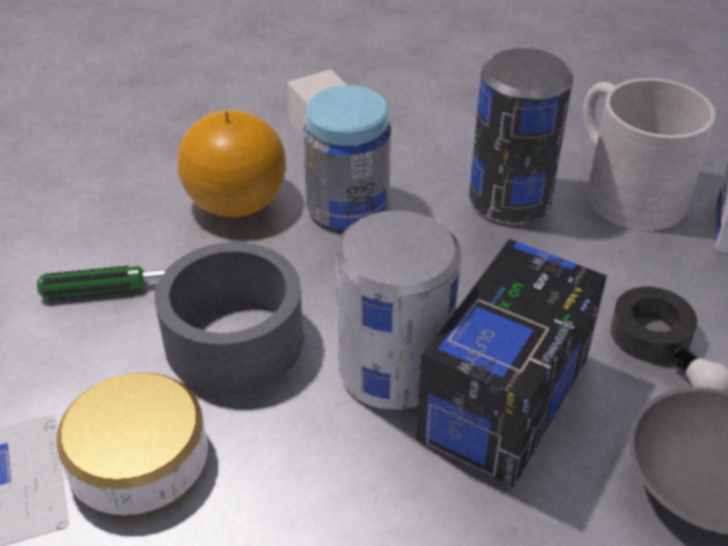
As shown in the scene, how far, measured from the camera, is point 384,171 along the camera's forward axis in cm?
71.5

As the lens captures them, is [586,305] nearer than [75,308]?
Yes

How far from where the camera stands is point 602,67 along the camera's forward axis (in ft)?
3.012

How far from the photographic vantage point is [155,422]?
56.2cm

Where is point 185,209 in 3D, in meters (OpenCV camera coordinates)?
(-0.142, -0.050, 0.760)

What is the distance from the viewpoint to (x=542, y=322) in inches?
22.06

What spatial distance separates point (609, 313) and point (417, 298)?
0.648ft

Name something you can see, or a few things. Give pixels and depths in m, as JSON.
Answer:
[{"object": "can", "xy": [393, 302], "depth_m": 0.543}, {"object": "bulb", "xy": [703, 370], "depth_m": 0.609}, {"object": "mug", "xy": [645, 162], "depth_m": 0.702}, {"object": "jar", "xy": [347, 155], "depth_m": 0.686}]

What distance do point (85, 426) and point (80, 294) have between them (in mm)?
149

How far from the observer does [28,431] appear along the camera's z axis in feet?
1.966

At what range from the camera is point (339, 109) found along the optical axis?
0.693m

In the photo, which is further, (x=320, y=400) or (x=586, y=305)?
(x=320, y=400)

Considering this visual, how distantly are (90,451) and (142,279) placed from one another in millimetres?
168

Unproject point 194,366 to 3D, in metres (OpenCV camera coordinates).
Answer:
(-0.108, 0.060, 0.611)

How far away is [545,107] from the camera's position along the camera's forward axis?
67.1 centimetres

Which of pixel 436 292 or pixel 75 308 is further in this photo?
pixel 75 308

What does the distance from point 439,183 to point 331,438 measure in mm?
272

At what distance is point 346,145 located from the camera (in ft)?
2.241
